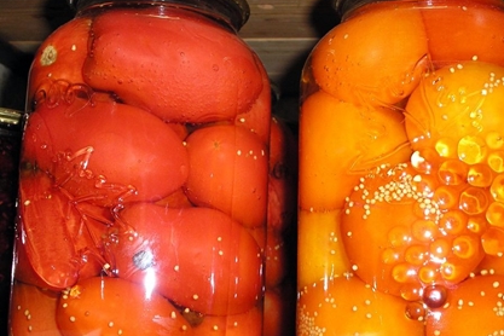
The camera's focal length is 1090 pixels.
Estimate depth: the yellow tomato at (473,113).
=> 48.9 cm, roughly.
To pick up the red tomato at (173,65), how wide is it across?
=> It measures about 5.1 cm.
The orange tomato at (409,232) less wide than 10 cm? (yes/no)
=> Yes.
